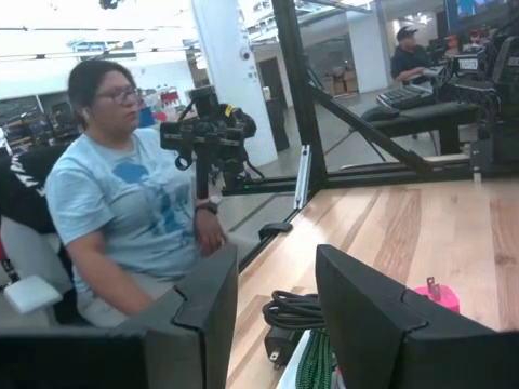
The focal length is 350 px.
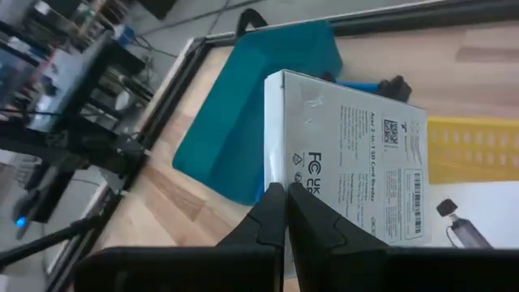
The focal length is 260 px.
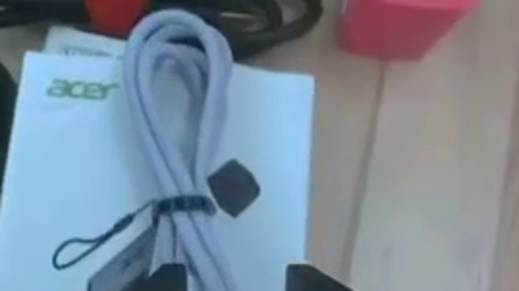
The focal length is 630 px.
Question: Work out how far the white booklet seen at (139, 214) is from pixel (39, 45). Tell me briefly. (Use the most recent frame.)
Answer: Roughly 0.3 ft.

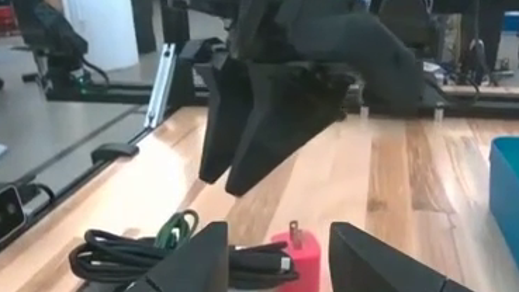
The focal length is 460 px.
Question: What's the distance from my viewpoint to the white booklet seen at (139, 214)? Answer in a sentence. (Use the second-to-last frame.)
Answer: It's about 0.5 ft away.

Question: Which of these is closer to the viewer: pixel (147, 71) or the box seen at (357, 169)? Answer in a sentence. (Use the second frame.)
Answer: The box seen at (357, 169) is nearer.

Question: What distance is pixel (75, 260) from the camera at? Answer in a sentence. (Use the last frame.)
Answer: It's 0.9 ft away.

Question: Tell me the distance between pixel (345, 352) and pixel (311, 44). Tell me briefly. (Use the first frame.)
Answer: roughly 16.1 ft

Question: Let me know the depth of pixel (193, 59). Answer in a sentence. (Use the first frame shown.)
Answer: The camera is 16.4 ft from pixel (193, 59).

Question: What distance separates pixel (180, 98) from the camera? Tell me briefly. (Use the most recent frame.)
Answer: 2.6 ft from the camera.

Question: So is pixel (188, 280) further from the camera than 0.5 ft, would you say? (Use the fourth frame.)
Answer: No.

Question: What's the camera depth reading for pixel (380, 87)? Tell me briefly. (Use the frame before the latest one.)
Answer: Roughly 0.7 ft from the viewpoint.

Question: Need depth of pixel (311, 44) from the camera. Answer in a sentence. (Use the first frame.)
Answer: The depth is 14.9 ft.

